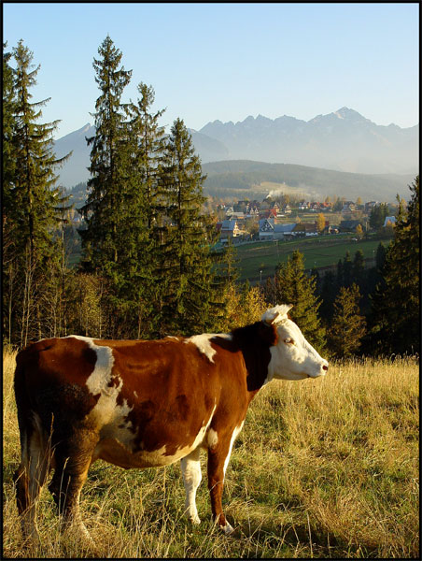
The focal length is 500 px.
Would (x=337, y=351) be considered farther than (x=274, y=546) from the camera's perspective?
Yes

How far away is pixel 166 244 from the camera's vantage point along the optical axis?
38.2 meters

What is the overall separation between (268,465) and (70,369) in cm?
327

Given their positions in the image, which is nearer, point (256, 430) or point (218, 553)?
point (218, 553)

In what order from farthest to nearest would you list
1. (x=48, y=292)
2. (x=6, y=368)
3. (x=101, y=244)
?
(x=101, y=244), (x=48, y=292), (x=6, y=368)

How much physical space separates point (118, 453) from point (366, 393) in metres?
6.29

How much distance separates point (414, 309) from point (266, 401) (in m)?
34.6

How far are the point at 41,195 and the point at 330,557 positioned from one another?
30.6m

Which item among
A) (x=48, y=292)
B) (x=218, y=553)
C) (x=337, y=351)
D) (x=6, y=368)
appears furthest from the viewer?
(x=337, y=351)

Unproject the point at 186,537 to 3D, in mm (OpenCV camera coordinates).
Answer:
(-240, 2487, 4883)

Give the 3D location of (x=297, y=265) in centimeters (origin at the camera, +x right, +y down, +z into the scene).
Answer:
(917, -163, 5341)

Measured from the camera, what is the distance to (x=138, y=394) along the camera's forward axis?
465cm

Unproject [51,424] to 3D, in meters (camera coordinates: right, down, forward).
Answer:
(-1.40, 1.26, 4.42)

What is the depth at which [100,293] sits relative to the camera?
32438mm

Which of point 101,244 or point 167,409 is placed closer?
point 167,409

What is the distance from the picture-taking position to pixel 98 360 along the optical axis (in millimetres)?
4625

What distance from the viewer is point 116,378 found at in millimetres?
4582

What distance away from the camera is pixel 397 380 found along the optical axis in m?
10.5

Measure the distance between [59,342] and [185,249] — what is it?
33.6 meters

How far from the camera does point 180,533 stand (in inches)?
199

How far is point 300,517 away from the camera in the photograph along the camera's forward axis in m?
5.37

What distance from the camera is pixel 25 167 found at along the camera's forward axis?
31406 mm

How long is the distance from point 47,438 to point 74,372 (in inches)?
27.5
